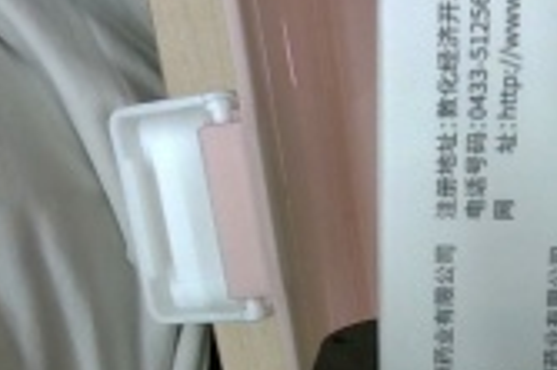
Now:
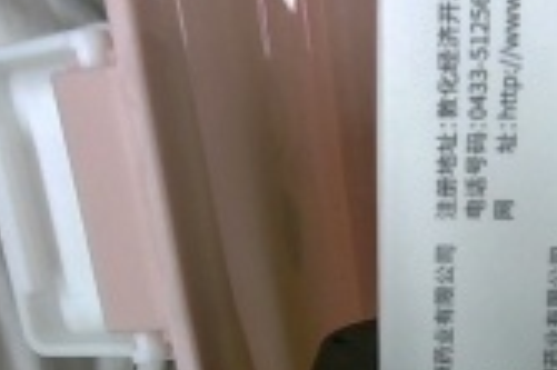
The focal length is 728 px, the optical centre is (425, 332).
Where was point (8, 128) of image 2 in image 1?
[137, 161]
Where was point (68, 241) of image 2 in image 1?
[181, 241]
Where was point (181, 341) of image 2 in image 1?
[279, 303]
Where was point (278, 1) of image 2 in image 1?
[301, 50]
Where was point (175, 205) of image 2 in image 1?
[273, 212]
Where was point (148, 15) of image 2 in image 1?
[257, 88]
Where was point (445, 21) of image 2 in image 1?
moved
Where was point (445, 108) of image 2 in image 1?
moved
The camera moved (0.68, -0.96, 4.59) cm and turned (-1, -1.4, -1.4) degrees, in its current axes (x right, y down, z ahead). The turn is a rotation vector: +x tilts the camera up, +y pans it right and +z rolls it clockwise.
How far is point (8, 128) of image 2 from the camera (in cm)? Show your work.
Same point in image 1: (137, 161)
Lens distortion: small
Without the rotation = (137, 161) rotated by (1, 1.4, 1.4) degrees = (161, 142)
Parallax in x = 161 − 8 = 153 px
Pixels from centre = 161 − 425 = -264 px
Depth = (focal length × move right − pixels from centre × move ahead) ÷ parallax = (728 × 0.68 − (-264) × 4.59) ÷ 153 = (495.04 − (-1211.76)) ÷ 153 = 1706.8 ÷ 153 = 11.2 cm
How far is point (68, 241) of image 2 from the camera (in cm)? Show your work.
Same point in image 1: (181, 241)
Lens distortion: small
Without the rotation = (181, 241) rotated by (1, 1.4, 1.4) degrees = (203, 223)
Parallax in x = 203 − 68 = 135 px
Pixels from centre = 203 − 425 = -222 px
Depth = (focal length × move right − pixels from centre × move ahead) ÷ parallax = (728 × 0.68 − (-222) × 4.59) ÷ 135 = (495.04 − (-1018.98)) ÷ 135 = 1514.02 ÷ 135 = 11.2 cm
